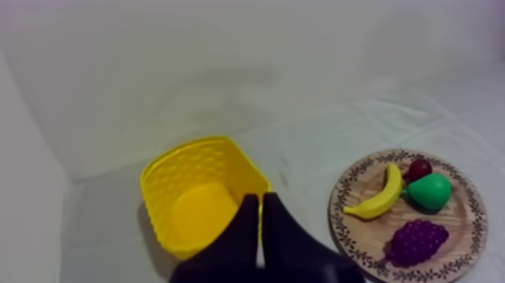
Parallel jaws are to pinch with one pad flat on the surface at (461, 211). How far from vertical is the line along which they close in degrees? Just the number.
13
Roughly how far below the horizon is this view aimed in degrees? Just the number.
39
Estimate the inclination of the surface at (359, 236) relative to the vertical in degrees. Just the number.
81
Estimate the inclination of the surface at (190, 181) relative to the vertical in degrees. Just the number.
10
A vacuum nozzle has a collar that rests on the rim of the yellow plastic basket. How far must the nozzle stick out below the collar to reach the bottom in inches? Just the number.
4.3
